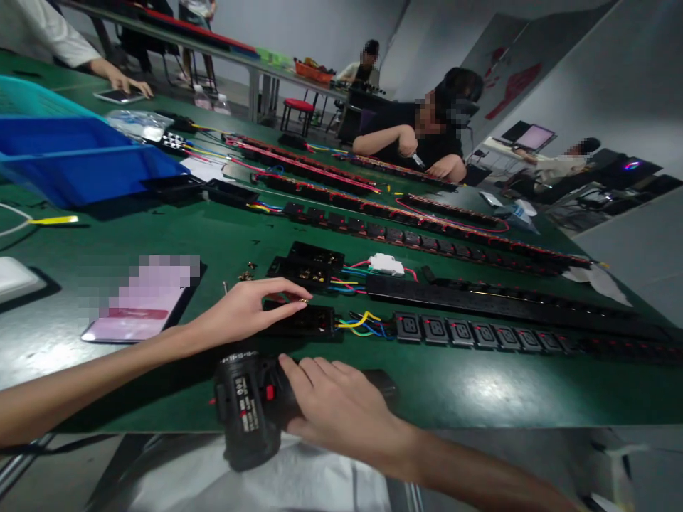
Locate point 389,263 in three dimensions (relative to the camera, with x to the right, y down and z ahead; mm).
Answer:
(106, 24, 493)

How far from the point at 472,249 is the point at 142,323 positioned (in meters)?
0.755

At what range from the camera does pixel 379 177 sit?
3.319 feet

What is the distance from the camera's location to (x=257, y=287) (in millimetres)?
246

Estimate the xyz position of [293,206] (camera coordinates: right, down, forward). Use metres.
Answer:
(-0.115, -0.157, 0.536)

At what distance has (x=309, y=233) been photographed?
0.529 metres

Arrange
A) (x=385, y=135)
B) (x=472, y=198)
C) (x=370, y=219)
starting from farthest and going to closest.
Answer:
(x=472, y=198)
(x=385, y=135)
(x=370, y=219)

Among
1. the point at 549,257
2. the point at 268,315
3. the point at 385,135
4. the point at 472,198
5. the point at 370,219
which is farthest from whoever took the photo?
the point at 472,198

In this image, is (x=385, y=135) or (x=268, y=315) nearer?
(x=268, y=315)

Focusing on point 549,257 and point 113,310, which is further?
point 549,257

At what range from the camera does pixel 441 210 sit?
0.876 meters

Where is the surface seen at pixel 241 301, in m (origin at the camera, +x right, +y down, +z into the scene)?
(-0.107, 0.064, 0.233)

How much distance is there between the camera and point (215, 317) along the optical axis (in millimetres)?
224

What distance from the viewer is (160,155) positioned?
0.449m

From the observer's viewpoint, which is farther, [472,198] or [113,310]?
[472,198]

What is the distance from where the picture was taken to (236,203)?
1.695 feet

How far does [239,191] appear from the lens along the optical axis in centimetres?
52.3

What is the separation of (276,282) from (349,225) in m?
0.350

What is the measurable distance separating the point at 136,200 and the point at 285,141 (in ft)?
2.141

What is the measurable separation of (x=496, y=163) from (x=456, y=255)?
18.309 feet

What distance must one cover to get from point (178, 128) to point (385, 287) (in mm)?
918

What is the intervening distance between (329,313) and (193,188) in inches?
18.55

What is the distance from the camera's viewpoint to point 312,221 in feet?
1.795
